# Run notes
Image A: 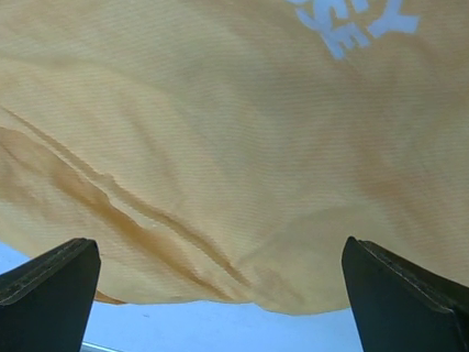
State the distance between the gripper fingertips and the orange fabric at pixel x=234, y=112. about 99 millimeters
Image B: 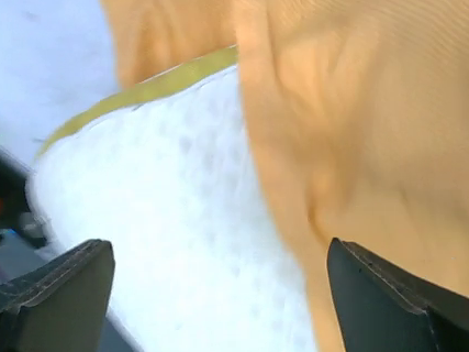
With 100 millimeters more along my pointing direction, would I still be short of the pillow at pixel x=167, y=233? no
